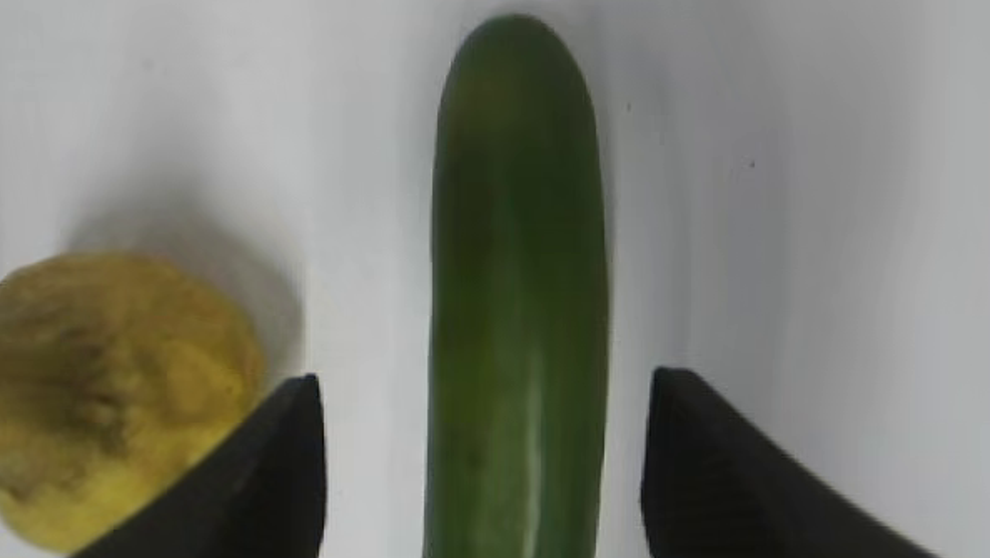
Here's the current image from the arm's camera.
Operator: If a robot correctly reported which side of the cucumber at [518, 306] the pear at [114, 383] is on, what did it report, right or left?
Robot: left
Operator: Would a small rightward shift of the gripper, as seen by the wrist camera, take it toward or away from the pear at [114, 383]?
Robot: away from
